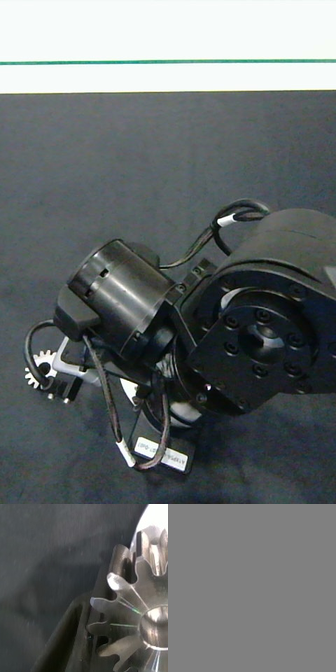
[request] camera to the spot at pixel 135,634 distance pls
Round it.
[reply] 0.10 m
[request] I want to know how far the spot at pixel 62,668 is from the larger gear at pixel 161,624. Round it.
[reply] 0.04 m
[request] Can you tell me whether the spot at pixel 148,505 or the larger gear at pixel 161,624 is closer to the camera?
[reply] The larger gear at pixel 161,624
